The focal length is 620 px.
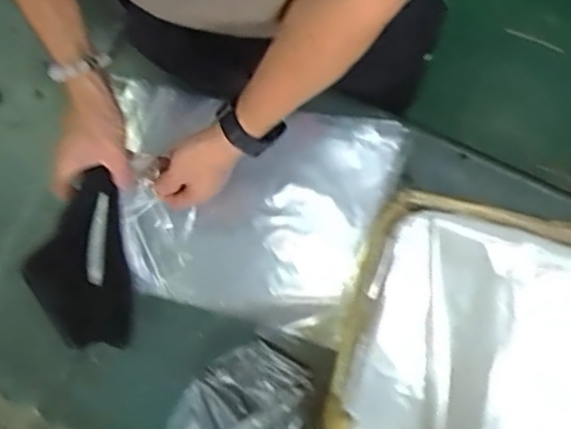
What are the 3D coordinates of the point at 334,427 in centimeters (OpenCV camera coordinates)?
(4.3, 18.5, 54.5)

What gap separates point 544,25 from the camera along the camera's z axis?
159.9 cm

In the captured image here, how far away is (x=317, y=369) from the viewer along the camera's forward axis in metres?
0.683

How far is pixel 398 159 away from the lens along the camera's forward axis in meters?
0.755

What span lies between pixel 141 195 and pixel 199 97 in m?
0.144

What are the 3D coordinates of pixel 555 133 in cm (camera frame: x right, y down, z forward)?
(68.0, -20.5, 153.7)

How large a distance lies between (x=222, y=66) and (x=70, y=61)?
171mm

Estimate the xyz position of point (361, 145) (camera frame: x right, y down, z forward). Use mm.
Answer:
(94, -85, 758)

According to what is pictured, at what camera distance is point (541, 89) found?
5.128 feet

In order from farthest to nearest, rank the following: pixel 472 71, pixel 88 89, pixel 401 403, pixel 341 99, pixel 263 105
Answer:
pixel 472 71, pixel 341 99, pixel 401 403, pixel 88 89, pixel 263 105

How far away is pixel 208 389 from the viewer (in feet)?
2.191

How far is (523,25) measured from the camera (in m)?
1.612

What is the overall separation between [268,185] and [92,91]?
0.236 m

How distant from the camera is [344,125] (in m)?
0.762

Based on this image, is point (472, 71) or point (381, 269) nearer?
point (381, 269)

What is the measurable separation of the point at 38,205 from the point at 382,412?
0.507m

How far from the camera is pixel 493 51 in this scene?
1570 millimetres

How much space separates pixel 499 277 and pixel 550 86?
3.437 feet

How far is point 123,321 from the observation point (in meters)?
0.648

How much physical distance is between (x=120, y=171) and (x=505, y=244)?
0.441m

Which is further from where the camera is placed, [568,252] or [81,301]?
[568,252]

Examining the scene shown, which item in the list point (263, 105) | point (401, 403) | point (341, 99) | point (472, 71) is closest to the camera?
point (263, 105)

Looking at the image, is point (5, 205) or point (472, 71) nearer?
point (5, 205)
